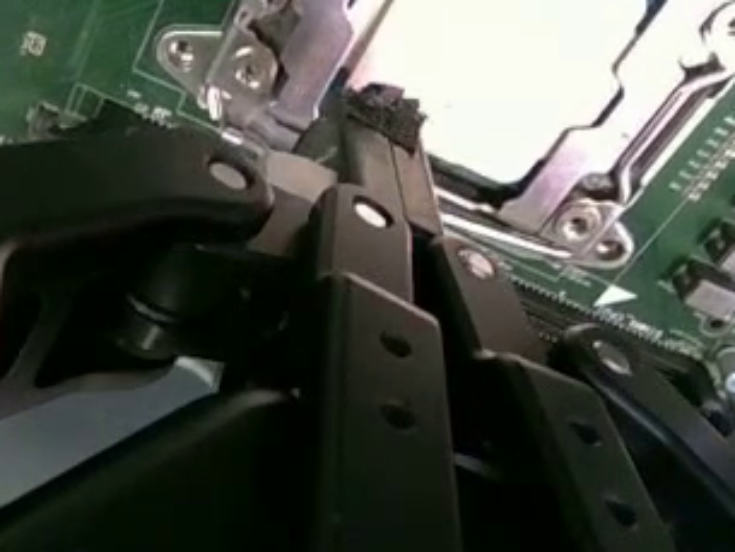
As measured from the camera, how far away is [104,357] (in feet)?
0.343

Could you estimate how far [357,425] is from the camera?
80 millimetres

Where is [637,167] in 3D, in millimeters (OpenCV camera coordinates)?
(50, -20, 181)

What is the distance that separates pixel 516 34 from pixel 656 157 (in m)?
0.038

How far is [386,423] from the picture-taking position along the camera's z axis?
0.082 meters

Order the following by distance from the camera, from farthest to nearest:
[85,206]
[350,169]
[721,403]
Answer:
[721,403] > [350,169] > [85,206]

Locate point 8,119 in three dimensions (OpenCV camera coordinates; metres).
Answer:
(-0.071, -0.031, 0.181)

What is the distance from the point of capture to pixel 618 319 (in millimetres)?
211

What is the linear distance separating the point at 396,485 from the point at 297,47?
106mm

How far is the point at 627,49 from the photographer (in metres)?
0.165

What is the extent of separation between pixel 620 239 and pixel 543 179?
0.026m

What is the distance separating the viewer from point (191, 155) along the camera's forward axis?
11.0cm

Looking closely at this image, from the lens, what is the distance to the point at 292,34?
16.3cm

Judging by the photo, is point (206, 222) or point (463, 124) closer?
point (206, 222)

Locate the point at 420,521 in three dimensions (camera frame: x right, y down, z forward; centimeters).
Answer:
(0.4, 1.8, 7.4)

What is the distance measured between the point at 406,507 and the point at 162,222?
1.66 inches

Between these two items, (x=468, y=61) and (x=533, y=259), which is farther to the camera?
(x=533, y=259)

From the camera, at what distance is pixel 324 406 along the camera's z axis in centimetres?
8.1

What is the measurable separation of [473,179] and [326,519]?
0.121 meters

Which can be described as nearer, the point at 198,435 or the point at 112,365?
the point at 198,435

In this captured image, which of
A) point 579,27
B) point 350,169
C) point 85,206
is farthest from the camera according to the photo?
point 579,27

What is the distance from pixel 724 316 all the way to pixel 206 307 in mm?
138

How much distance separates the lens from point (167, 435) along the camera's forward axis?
80 millimetres
